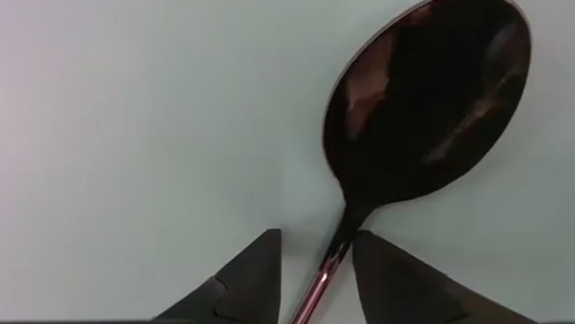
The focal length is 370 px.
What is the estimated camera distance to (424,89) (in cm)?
9.1

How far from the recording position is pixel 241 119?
0.092m

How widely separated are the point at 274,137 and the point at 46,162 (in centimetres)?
6.0

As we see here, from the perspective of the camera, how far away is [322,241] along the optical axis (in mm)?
106

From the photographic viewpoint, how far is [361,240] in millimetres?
98

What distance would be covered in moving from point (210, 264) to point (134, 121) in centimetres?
4.4

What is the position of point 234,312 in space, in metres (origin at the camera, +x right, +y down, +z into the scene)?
(-0.009, 0.025, 0.059)

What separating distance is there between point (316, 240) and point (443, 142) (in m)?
0.043

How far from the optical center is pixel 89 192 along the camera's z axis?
98 millimetres

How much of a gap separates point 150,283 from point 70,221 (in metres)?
0.028

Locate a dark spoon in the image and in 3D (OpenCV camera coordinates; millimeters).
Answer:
[427, 91], at (34, -17, 91)

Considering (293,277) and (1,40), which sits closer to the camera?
(1,40)

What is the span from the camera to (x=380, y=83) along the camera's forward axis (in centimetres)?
9.0

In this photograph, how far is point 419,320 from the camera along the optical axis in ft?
0.215

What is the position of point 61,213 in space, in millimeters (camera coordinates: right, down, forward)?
(-63, 14, 101)

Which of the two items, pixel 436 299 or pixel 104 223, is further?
pixel 104 223

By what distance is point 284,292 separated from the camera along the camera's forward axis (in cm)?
11.1
